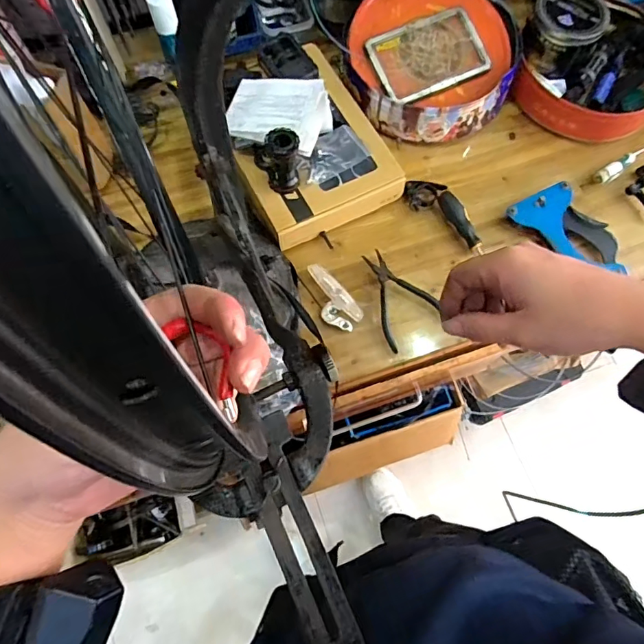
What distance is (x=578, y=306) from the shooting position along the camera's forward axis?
0.942 ft

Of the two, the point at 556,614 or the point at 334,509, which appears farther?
the point at 334,509

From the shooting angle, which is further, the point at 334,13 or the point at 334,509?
the point at 334,509

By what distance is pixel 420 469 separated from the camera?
1.310 metres

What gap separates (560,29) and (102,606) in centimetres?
96.5

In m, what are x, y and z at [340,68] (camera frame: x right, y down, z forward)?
(0.035, -0.476, 0.888)

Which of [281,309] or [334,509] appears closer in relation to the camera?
[281,309]

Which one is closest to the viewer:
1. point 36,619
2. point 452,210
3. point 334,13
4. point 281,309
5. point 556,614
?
point 36,619

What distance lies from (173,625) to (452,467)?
2.719 feet

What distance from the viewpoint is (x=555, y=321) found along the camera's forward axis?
29.6cm

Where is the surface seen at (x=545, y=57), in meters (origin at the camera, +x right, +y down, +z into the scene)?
(0.401, -0.474, 0.839)

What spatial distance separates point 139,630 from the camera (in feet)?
3.994

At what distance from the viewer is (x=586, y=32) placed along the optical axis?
768 millimetres

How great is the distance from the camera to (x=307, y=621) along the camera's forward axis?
281 millimetres

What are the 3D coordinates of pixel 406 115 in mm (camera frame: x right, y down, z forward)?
(137, -332, 759)

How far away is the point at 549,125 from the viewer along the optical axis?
820 millimetres

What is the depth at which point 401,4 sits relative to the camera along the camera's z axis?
80.9 centimetres

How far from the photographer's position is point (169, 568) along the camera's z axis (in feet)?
4.218

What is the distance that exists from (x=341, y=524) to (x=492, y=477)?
0.433m

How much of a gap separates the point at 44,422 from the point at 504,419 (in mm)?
1574

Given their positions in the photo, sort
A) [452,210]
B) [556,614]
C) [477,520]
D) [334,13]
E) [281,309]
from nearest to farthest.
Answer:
[556,614]
[281,309]
[452,210]
[334,13]
[477,520]

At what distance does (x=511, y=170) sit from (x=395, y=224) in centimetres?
22.6

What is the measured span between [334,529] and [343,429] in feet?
1.885
